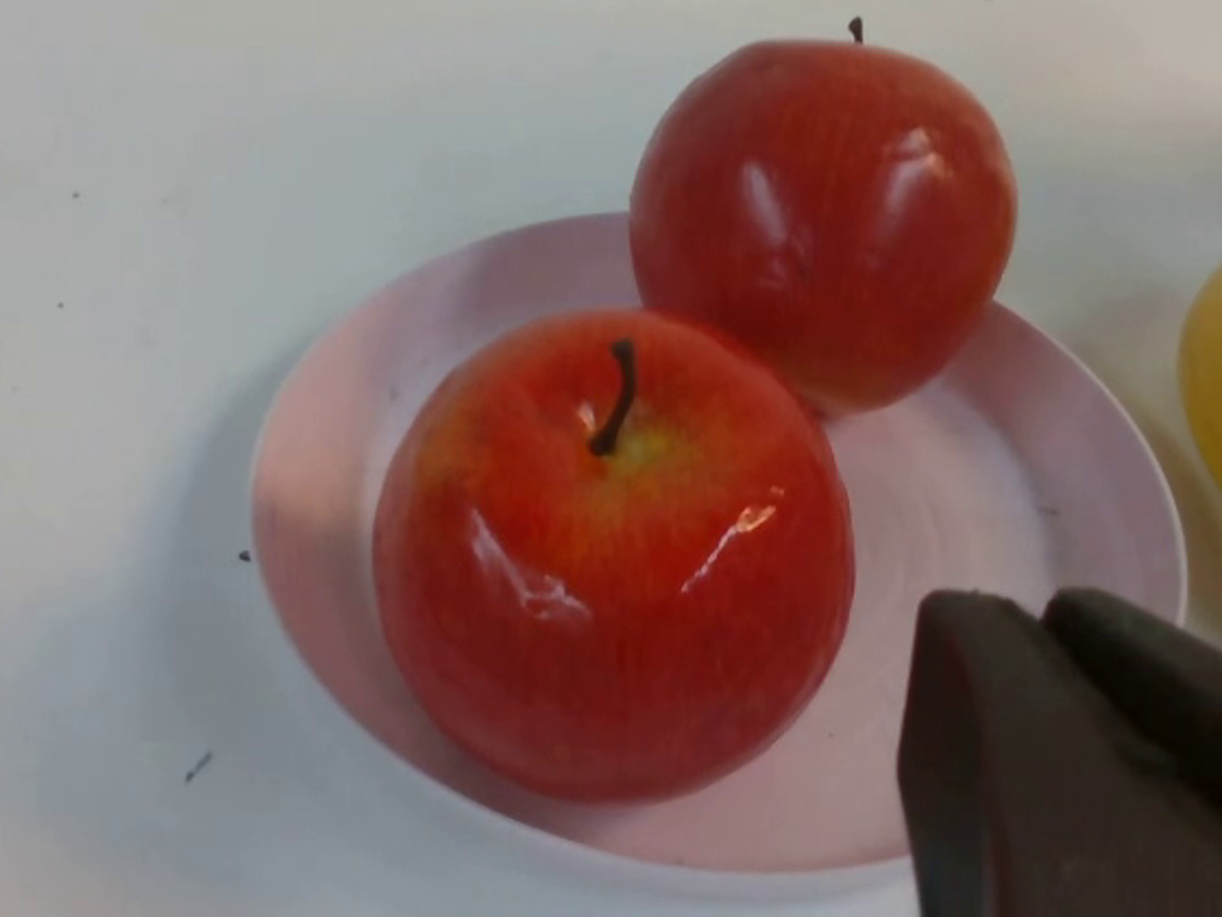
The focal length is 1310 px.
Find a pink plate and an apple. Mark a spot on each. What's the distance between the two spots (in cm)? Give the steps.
Pink plate: at (1011, 482), depth ≈ 28.9 cm
Apple: at (615, 547), depth ≈ 18.8 cm
Offset in the image plane ≈ 9.4 cm
Depth offset = 28.9 − 18.8 = 10.1 cm
Straight-line distance = √(offset in the image plane² + depth offset²) = √(9.4² + 10.1²) = 13.8 cm
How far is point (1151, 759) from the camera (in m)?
0.08
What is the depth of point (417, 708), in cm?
24.5
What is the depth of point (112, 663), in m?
0.26
